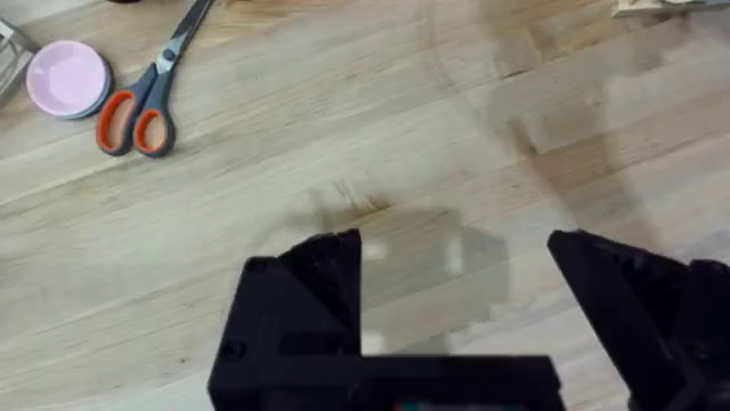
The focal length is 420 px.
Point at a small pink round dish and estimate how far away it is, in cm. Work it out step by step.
Location: (69, 78)
Edge pixels: (34, 57), (103, 102)
Size in the image = √((103 − 34)² + (102 − 57)²) = 82 px
Actual size ≈ 8.6 cm
Depth = focal length × actual size / size in the image = 420 × 8.6 / 82 = 44.0 cm
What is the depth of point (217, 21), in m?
0.452
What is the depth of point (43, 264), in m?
0.424
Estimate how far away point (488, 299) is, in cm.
42.4
